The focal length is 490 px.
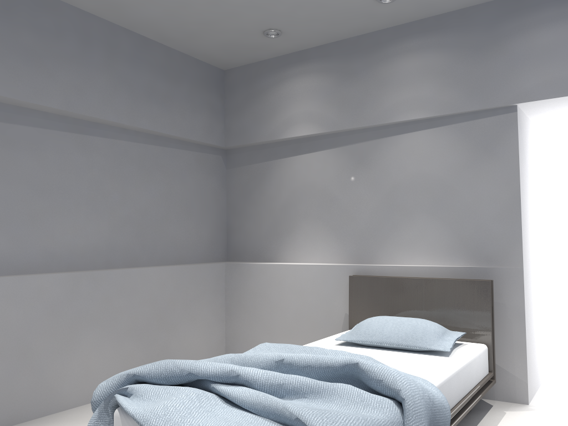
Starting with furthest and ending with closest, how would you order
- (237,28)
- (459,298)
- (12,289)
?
(237,28), (459,298), (12,289)

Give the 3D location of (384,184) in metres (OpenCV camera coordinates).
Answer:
(0.79, -0.22, 3.88)

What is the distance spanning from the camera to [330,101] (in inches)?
162

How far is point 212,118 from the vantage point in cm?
459

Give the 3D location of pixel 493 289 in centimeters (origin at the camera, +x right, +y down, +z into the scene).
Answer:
(144, 52, 336)

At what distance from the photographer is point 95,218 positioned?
12.0 ft

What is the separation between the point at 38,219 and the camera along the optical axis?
3294 mm

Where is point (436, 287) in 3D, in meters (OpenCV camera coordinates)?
(1.05, 0.51, 3.39)

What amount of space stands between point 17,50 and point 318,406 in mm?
2790

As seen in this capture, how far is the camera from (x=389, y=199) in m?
3.85

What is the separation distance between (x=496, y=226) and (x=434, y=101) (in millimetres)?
1006

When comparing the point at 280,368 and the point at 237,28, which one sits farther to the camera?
the point at 237,28

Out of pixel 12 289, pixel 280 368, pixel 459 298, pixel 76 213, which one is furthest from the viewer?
pixel 76 213

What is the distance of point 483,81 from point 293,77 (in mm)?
1604

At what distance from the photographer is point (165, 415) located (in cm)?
176

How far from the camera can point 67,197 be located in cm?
347

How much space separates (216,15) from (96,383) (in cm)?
275

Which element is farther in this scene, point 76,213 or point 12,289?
point 76,213

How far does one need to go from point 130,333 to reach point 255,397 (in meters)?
2.07

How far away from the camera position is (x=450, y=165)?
11.8 feet

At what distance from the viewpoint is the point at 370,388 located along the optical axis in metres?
2.09

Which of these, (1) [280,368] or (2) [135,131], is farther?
(2) [135,131]

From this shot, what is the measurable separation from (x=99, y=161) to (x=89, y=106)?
0.41 meters
